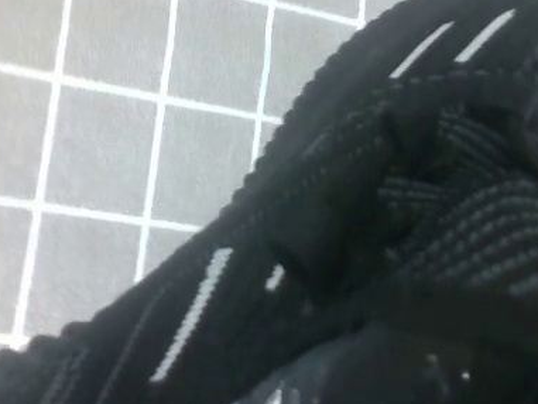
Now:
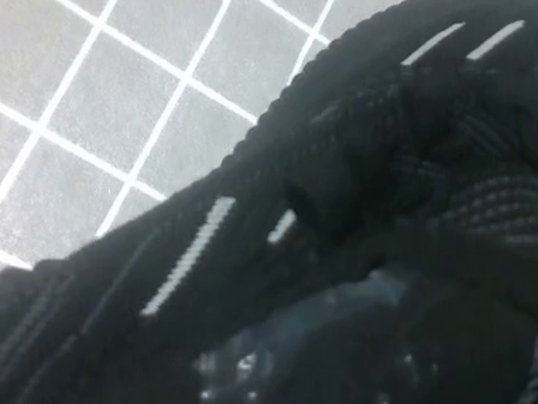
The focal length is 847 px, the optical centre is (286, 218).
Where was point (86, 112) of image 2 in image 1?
[78, 171]
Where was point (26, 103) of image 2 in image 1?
[16, 186]
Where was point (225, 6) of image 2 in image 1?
[174, 11]
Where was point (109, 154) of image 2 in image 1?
[116, 204]
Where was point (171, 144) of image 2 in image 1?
[172, 170]
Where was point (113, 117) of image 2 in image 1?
[106, 166]
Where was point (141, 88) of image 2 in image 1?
[122, 126]
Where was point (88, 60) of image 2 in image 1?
[59, 118]
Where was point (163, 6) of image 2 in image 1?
[112, 35]
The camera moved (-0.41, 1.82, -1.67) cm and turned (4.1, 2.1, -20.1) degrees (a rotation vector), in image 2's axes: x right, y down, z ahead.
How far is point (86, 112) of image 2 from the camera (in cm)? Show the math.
Match in image 1: (78, 171)
Lens distortion: small
Without the rotation = (78, 171) rotated by (-4.1, -2.1, 20.1) degrees = (65, 156)
Parallax in y = 156 - 112 = 44 px
Pixels from centre = 156 - 218 = -62 px
Depth = (focal length × move down - pixels from centre × move ahead) / parallax = (847 × 1.82 - (-62) × (-1.67)) / 44 = (1541.54 - 103.54) / 44 = 1438 / 44 = 32.7 cm
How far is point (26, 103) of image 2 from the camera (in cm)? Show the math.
Match in image 1: (16, 186)
Lens distortion: small
Without the rotation = (16, 186) rotated by (-4.1, -2.1, 20.1) degrees = (0, 148)
Parallax in y = 148 - 103 = 45 px
Pixels from centre = 148 - 218 = -70 px
Depth = (focal length × move down - pixels from centre × move ahead) / parallax = (847 × 1.82 - (-70) × (-1.67)) / 45 = (1541.54 - 116.9) / 45 = 1424.64 / 45 = 31.7 cm
